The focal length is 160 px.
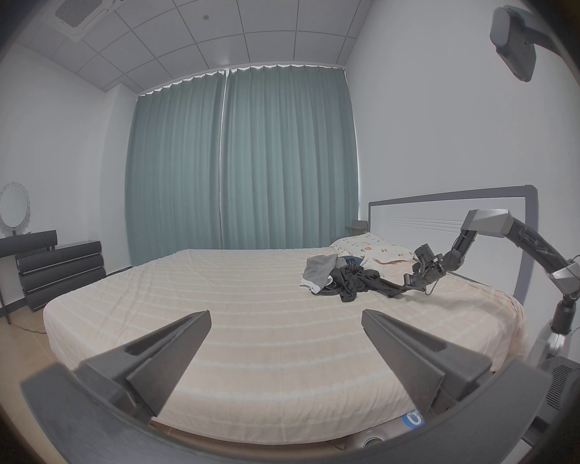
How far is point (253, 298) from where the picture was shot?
2.109 feet

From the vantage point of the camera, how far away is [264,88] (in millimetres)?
1750

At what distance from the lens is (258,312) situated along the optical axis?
0.54 m

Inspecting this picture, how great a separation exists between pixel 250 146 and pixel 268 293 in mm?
1780

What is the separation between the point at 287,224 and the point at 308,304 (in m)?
1.42

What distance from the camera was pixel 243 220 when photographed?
1.94 m

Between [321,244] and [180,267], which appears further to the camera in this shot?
[321,244]

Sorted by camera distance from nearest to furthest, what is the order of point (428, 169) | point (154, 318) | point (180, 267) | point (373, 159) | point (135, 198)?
point (154, 318) → point (428, 169) → point (180, 267) → point (373, 159) → point (135, 198)

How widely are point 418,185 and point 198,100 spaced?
8.936 feet

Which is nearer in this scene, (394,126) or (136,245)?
(394,126)

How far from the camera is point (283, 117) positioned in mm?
1816

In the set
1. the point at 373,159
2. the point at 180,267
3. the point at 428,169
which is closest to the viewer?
the point at 428,169

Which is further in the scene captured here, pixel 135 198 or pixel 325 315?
pixel 135 198

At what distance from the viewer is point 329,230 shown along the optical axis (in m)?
2.01

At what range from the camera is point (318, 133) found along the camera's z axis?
186.6cm

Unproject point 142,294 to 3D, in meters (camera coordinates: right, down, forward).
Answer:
(-0.674, 0.287, 0.562)

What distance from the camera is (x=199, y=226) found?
191.4 centimetres

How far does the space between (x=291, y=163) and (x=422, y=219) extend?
58.51 inches

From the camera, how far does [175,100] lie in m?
1.68

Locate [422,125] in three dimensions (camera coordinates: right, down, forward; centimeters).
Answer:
(88.7, -70.9, 80.1)

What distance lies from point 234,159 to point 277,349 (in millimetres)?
2001

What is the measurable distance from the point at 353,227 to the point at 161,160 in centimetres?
267.6

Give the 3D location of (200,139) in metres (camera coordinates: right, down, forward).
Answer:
(-1.146, -1.194, 1.788)
